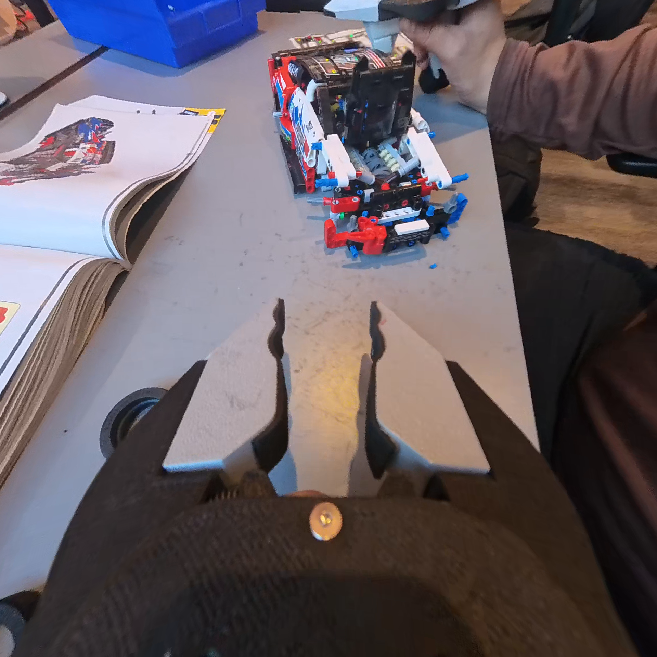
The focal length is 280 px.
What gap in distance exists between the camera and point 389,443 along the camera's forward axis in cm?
6.8

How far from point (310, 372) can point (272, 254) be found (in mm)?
109

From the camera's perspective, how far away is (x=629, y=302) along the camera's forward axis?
0.30 metres

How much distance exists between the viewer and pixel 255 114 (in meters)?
0.34

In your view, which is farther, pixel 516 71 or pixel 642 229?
pixel 642 229

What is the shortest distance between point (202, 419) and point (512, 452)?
0.254ft

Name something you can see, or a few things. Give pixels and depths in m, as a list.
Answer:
- open instruction book [89, 184]: 0.218 m
- half-built lego car [352, 142]: 0.227 m
- grey worktop [227, 248]: 0.231 m
- tiny loose blue pin [432, 266]: 0.219 m

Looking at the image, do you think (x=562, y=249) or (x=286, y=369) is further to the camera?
(x=562, y=249)

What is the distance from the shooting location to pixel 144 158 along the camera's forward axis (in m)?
0.29

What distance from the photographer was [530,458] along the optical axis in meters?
0.06

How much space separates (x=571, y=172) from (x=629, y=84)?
1563mm

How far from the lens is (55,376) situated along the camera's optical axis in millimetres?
170

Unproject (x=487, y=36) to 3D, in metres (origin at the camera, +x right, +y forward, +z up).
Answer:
(0.161, 0.280, 0.297)

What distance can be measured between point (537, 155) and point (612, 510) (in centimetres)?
87.9

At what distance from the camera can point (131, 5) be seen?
14.13 inches

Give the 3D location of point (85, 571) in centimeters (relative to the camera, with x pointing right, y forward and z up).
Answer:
(-4.1, 4.7, -4.1)

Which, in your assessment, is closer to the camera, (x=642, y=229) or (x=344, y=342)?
(x=344, y=342)

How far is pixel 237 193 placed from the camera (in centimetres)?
26.7
